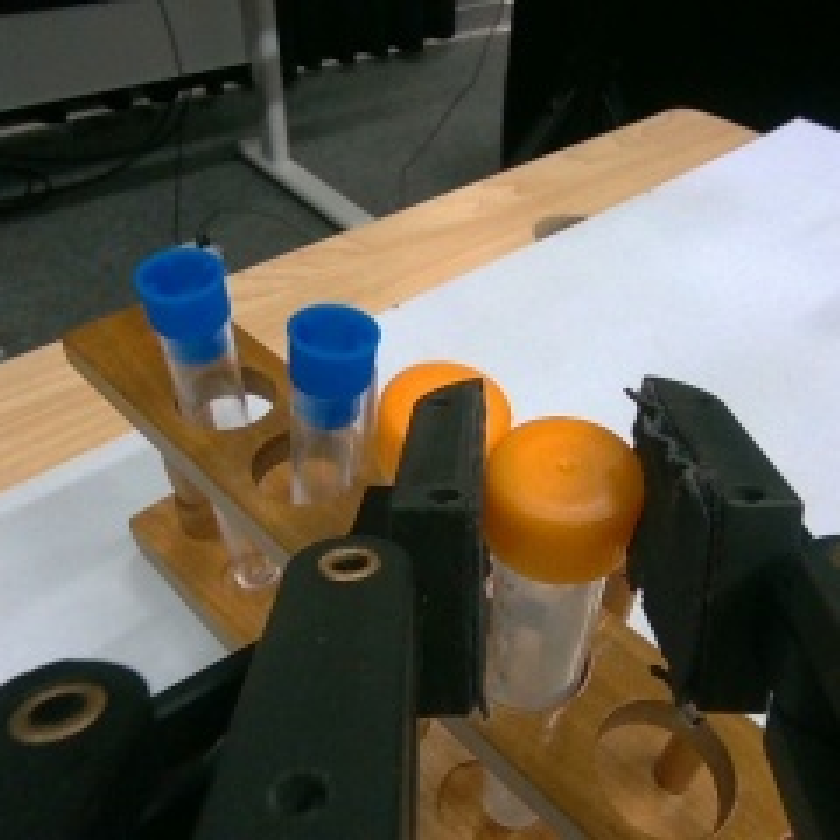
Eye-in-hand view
Question: From the camera's view, which side of the blue cap at (183, 271) should I push, right or left, to slide it toward the orange cap at (565, 481)?
(A) right
(B) left
Answer: (B)

Question: Which of the orange cap at (565, 481) or the blue cap at (183, 271) leaves more empty space between itself and the top of the image?
(A) the blue cap
(B) the orange cap
Answer: (B)

Question: Along the image's horizontal, which way should someone push the orange cap at (565, 481) to move it toward the blue cap at (183, 271), right or left?
(A) left
(B) right
Answer: (A)

Question: Relative to the blue cap at (183, 271), does the orange cap at (565, 481) belong to the foreground or the background of the shot?
(A) the foreground
(B) the background
Answer: (A)

Question: Which of the orange cap at (565, 481) or the blue cap at (183, 271) sits with a smaller gap to the image's upper border?
(A) the blue cap
(B) the orange cap
Answer: (A)

